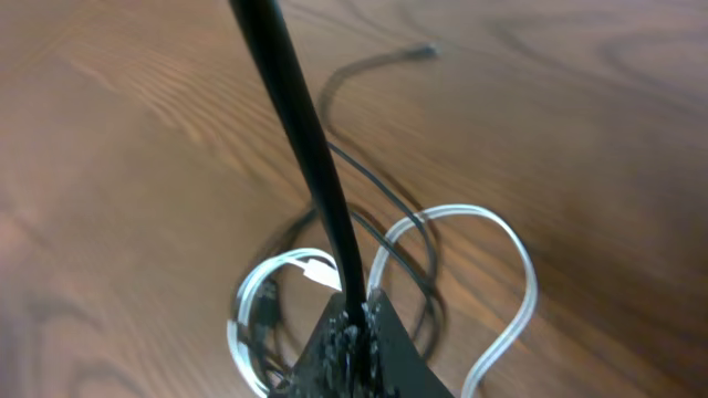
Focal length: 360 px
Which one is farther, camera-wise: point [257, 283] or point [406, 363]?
That would be point [257, 283].
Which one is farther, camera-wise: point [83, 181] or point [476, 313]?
That would be point [83, 181].
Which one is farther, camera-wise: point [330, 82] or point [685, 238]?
That would be point [330, 82].
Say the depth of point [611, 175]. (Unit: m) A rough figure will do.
Close to 0.24 metres.
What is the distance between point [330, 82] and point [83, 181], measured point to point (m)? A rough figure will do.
0.32 metres or so.
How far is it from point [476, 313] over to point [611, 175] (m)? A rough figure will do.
I'd say 0.13 metres.
